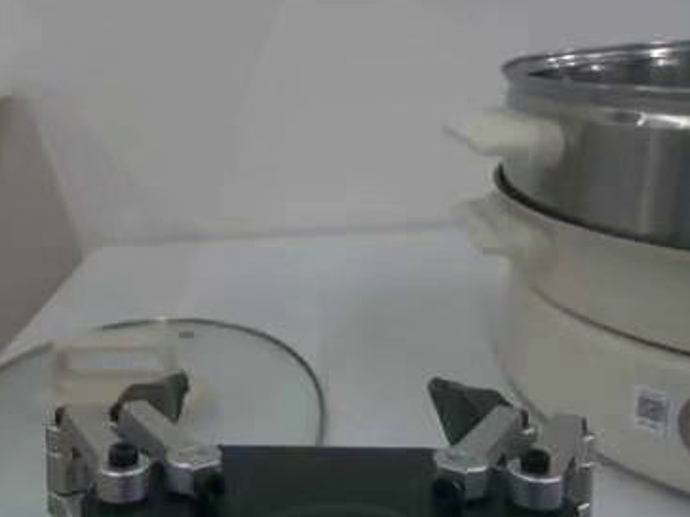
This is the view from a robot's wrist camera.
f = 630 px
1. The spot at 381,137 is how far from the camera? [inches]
Approximately 29.0 inches.
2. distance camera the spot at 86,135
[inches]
Approximately 28.4 inches.
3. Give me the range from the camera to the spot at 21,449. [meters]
Approximately 0.423 meters.
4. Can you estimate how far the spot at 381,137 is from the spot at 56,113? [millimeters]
Approximately 387 millimeters.
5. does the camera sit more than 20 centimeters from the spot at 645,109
Yes.
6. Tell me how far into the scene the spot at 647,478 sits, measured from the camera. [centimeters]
Approximately 38.3 centimeters.
